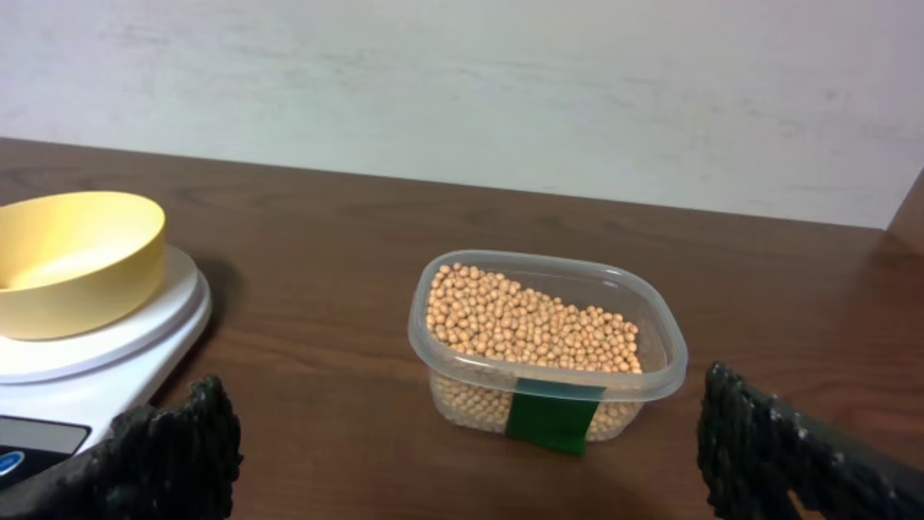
- which closer to hand, the pale yellow bowl at (x=81, y=239) or the scale at (x=84, y=376): the scale
- the green tape strip at (x=550, y=419) left/right from fingers: right 53 mm
- range to the green tape strip at (x=550, y=419): 268 mm
